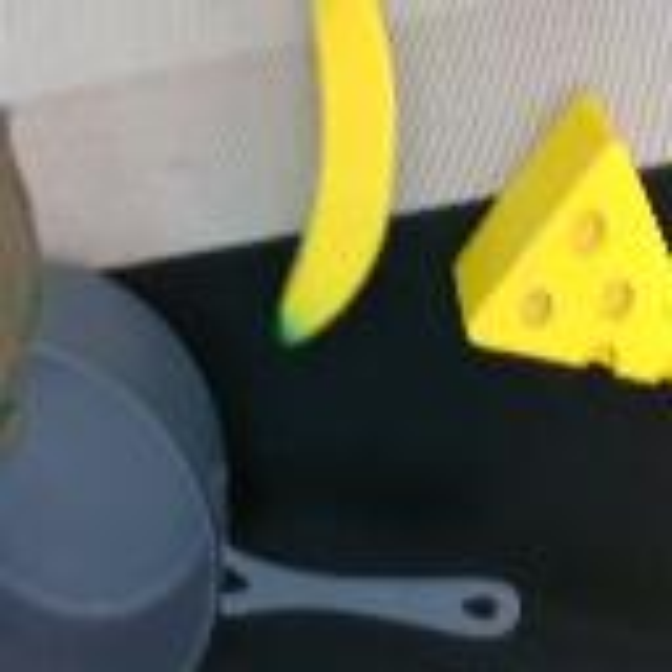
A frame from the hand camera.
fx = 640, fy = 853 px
distance from camera to the grey long-handled frying pan located at (x=91, y=511) - 25.9 cm
distance the grey long-handled frying pan located at (x=91, y=511) to the yellow cheese wedge located at (x=564, y=249) - 19.3 cm
sensor-to-point (x=133, y=548) distance - 26.4 cm
camera depth of point (x=616, y=270) - 19.3 cm
distance camera to the yellow cheese wedge located at (x=564, y=249) - 19.1 cm
point (x=28, y=564) range from camera - 26.6 cm
point (x=574, y=275) depth value - 19.4 cm
point (x=601, y=328) camera distance - 20.0 cm
